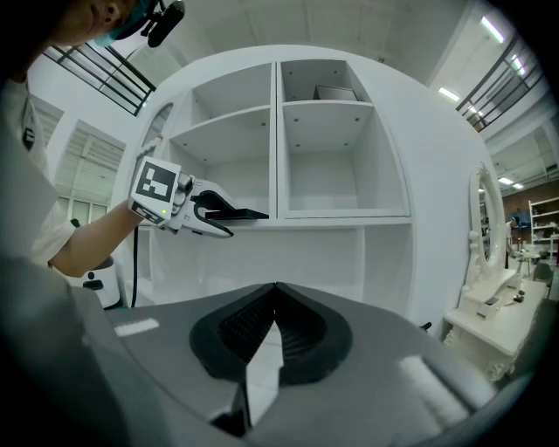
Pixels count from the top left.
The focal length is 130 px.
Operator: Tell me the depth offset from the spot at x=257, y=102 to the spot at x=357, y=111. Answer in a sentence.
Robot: That's about -10.0 inches.
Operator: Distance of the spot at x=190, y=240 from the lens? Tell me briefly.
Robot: Looks like 19.5 inches.
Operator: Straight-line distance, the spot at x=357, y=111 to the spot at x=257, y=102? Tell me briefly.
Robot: About 20.1 inches apart.
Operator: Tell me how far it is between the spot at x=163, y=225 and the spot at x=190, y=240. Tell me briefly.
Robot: roughly 14.5 inches
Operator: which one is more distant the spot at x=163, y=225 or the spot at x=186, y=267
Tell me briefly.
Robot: the spot at x=186, y=267
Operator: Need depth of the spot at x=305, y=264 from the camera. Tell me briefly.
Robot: Roughly 18.7 inches from the viewpoint.
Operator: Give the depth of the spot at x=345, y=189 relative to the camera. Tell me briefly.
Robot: Approximately 18.6 inches.
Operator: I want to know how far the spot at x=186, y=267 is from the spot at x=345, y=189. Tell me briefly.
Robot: Best guess: 27.9 inches.
